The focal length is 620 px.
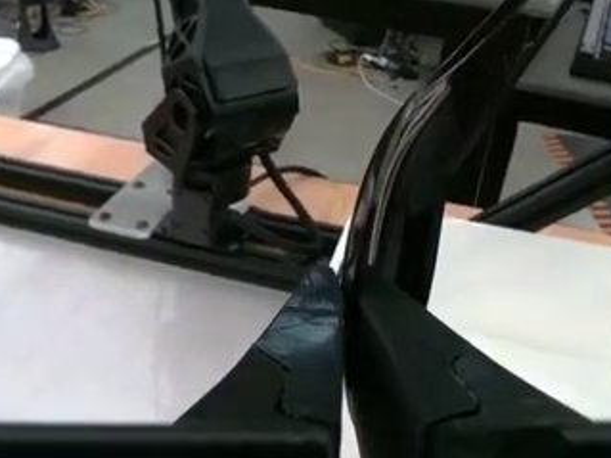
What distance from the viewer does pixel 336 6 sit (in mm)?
757

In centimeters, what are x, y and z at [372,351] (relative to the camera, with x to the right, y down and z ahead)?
(0.8, 1.6, 8.1)

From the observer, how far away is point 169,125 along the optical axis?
417 mm

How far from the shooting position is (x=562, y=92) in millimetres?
654

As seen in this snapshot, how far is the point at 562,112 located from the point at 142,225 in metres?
0.456

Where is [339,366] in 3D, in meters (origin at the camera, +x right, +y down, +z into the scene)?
(0.004, 0.016, 0.072)

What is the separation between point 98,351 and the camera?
385mm

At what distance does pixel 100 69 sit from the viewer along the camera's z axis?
3.128m

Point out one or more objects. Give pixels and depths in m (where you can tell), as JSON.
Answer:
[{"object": "white tray", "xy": [575, 326], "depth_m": 0.387}, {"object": "black spoon", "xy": [412, 154]}]

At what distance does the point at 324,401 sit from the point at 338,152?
2.442 meters

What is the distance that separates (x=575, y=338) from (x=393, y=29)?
0.476 metres

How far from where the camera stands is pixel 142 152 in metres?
0.617

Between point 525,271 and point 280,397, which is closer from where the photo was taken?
point 280,397

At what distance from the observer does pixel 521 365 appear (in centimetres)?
39.2

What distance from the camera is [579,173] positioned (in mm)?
355

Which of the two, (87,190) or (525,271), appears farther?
(87,190)

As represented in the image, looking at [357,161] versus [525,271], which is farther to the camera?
[357,161]

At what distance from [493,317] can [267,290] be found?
15.5 centimetres
